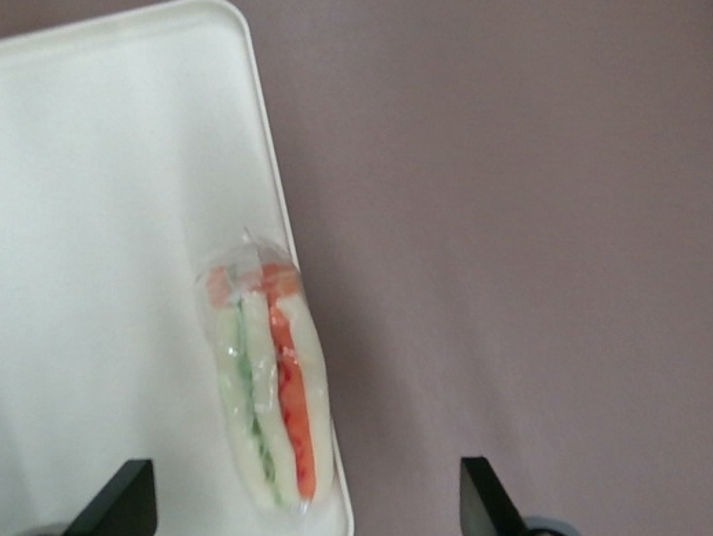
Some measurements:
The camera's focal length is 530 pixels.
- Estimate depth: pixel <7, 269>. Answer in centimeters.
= 33.8
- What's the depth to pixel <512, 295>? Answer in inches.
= 13.2
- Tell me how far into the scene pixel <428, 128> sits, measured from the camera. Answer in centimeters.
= 35.4
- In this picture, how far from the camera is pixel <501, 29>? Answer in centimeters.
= 36.5
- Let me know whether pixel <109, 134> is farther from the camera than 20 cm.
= yes
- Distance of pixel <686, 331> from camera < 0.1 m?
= no
